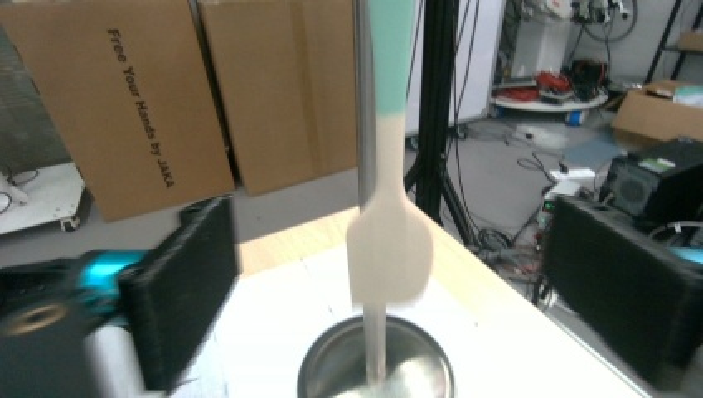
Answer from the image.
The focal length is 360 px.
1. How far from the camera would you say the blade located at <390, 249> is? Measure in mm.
131 mm
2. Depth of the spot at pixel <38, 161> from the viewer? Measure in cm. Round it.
248 cm
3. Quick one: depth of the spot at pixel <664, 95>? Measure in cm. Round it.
210 cm
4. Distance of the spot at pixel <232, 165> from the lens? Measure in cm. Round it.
198 cm
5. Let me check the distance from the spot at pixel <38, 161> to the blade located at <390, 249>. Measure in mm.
3217 mm
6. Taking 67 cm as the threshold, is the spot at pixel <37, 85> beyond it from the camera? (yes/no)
Yes
